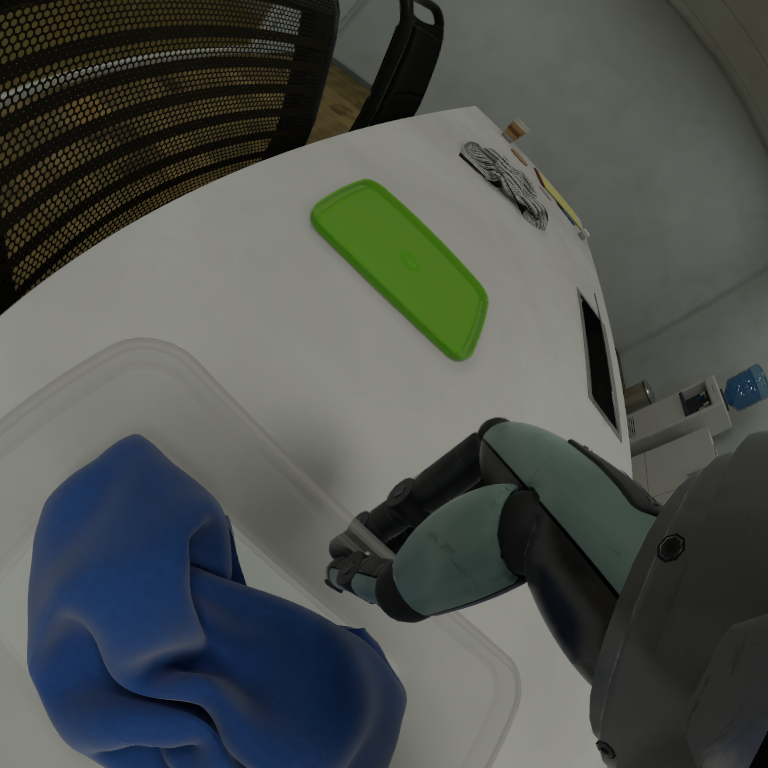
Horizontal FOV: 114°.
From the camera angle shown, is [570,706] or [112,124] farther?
[570,706]

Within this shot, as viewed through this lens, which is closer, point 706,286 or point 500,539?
point 500,539

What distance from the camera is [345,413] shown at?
0.27 metres

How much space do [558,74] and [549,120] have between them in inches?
17.74

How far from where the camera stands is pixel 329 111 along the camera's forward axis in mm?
2168

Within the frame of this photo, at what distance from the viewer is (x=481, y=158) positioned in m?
0.84

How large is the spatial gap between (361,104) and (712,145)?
3.14m

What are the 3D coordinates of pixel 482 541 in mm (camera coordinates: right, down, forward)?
(20, 32, 71)

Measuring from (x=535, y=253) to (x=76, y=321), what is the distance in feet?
2.66

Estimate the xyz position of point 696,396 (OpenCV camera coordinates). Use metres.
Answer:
(2.437, 0.097, 2.311)

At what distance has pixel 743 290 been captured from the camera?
2604 mm

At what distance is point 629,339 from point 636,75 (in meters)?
2.76

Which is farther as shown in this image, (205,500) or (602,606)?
(205,500)

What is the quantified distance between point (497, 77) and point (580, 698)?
378.6 cm

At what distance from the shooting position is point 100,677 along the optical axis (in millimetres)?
84

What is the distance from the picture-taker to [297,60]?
350 millimetres

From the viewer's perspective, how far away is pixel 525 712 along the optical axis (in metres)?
0.24

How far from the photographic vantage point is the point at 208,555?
12.8 centimetres

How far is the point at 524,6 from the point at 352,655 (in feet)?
12.71

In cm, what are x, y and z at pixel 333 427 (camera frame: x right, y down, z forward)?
(-3.5, 3.0, 26.1)

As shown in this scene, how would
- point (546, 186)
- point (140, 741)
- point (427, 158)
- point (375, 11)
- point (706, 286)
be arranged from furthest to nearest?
point (706, 286), point (375, 11), point (546, 186), point (427, 158), point (140, 741)

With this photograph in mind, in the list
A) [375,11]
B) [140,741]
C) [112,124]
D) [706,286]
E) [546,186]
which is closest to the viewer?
[140,741]

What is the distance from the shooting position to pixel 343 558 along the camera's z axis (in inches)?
5.13
